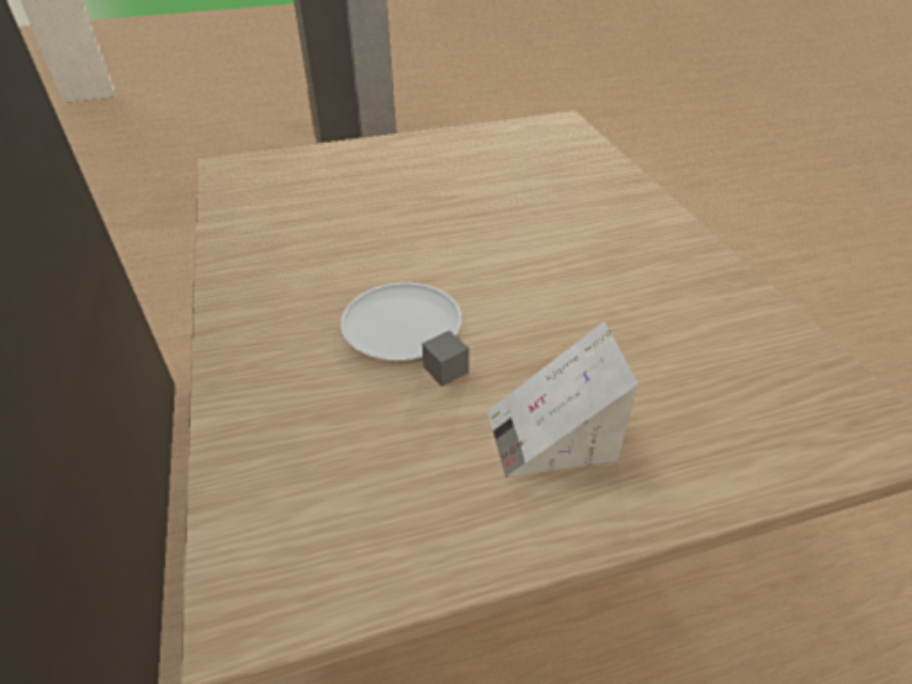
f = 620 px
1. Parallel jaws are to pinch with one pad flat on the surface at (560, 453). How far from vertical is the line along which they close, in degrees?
90°
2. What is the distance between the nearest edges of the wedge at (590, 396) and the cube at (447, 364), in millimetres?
67 mm
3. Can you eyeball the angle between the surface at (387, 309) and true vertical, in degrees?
90°
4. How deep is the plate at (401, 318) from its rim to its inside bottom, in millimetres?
10 mm
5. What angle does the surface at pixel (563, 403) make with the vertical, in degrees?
46°
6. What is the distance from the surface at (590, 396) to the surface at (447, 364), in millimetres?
195 mm
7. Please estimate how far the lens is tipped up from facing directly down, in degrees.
48°
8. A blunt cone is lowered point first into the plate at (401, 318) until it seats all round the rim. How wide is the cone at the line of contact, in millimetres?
161 mm
